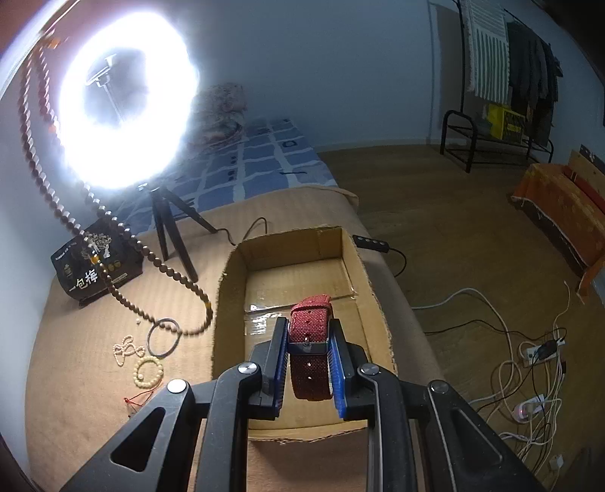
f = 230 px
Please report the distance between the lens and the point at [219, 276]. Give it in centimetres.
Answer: 38.5
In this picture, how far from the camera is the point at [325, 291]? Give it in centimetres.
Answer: 32.4
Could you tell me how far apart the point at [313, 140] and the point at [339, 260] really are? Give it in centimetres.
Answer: 143.7
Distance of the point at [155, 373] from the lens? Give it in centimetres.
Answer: 26.4
